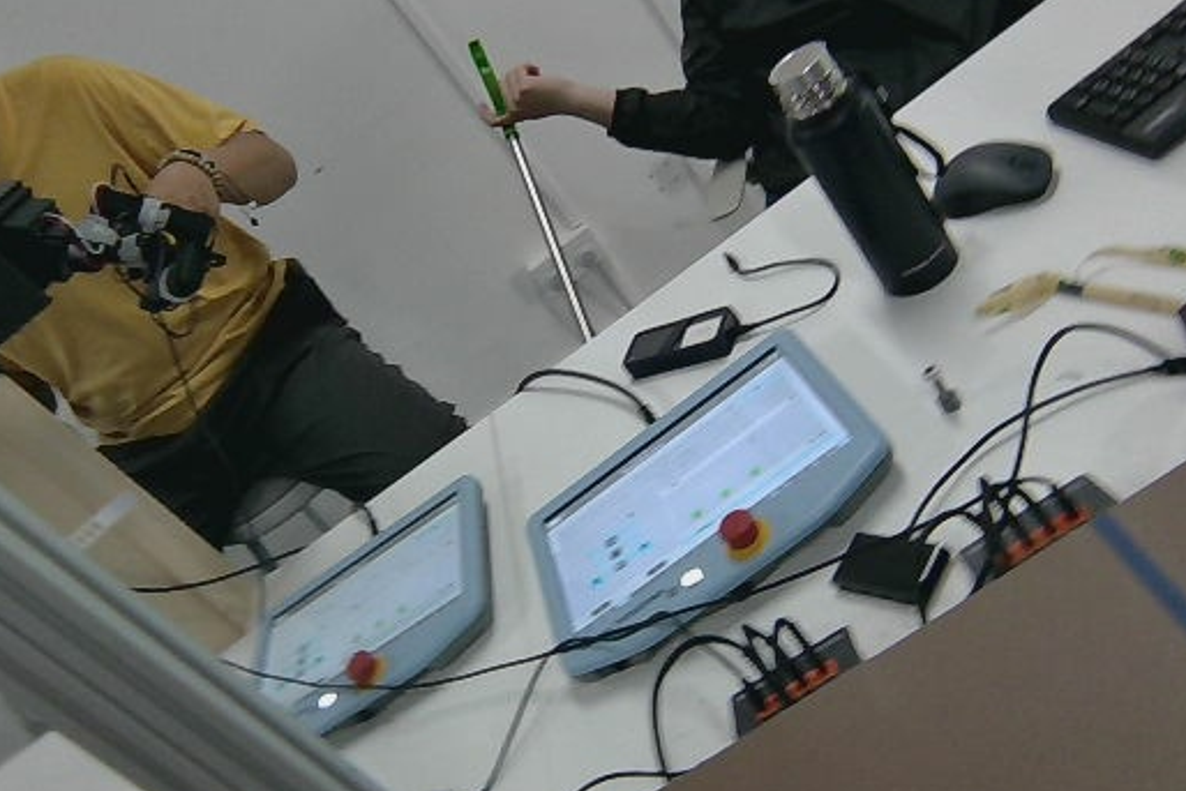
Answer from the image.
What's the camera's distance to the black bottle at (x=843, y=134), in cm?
Around 82.7 cm
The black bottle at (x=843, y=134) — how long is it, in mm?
Around 228 mm
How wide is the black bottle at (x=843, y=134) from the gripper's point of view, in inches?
Around 2.5 in
